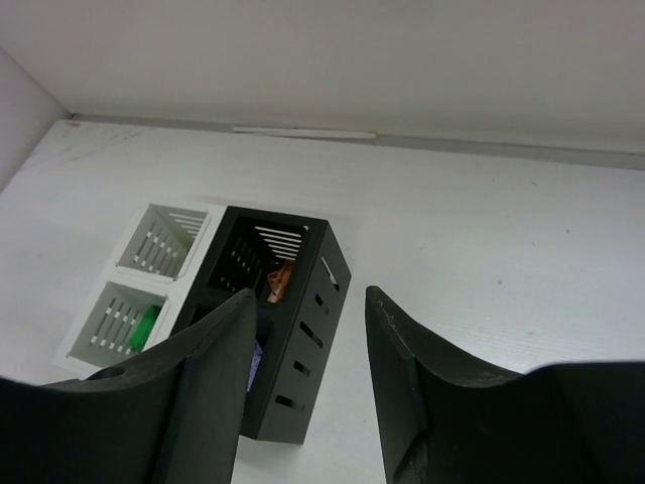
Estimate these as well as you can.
* **depth to the black bin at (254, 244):** 422 mm
* **the black bin offset from gripper (L/R):** Left: 68 mm
